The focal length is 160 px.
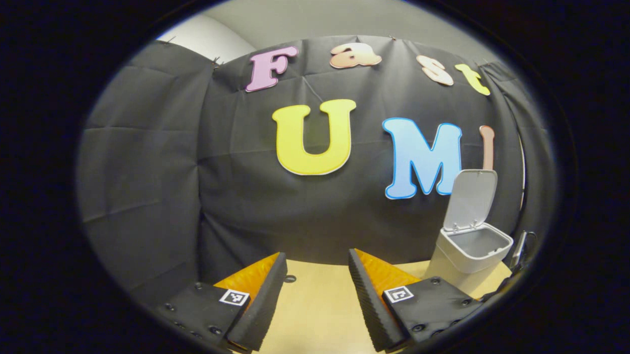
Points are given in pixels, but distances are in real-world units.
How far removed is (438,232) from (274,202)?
72.8 centimetres

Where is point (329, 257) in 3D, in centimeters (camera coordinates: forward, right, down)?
(61.7, 6.5, 39.8)

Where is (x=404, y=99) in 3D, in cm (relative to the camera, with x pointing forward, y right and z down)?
(54.3, 38.6, -38.4)

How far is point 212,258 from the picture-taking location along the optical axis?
29.06 inches

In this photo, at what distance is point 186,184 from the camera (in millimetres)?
672

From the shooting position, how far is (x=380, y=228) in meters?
0.57

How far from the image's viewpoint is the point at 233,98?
2.389ft

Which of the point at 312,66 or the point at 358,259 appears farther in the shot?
the point at 312,66

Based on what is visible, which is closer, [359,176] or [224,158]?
[359,176]

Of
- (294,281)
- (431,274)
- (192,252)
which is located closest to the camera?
(431,274)

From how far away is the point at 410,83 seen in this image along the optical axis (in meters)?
0.53

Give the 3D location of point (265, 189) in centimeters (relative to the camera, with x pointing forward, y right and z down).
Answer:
(66.7, -21.1, 6.1)

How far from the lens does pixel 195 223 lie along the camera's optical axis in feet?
2.29

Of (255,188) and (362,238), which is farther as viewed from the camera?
(255,188)

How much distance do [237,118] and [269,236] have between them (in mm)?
677

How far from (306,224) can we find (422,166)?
0.54 m

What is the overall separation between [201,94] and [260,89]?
461mm

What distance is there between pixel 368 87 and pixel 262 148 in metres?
0.57

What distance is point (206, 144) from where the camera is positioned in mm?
755

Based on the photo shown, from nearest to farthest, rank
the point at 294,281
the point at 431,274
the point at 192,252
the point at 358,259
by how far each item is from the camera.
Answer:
the point at 358,259
the point at 431,274
the point at 294,281
the point at 192,252

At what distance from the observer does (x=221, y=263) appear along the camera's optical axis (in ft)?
2.43

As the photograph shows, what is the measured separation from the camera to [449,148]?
1.597 feet

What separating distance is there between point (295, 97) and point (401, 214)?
0.73 metres
